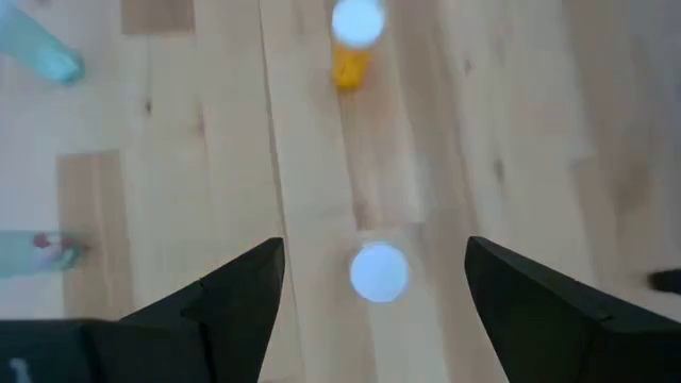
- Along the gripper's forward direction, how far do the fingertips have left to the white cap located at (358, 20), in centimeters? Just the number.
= 9.4
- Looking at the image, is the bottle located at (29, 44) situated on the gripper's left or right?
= left
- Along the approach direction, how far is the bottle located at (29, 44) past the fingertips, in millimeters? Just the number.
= 102
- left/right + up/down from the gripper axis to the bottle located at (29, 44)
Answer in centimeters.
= left 17.9, up 6.6
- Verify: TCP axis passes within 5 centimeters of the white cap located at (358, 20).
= No.
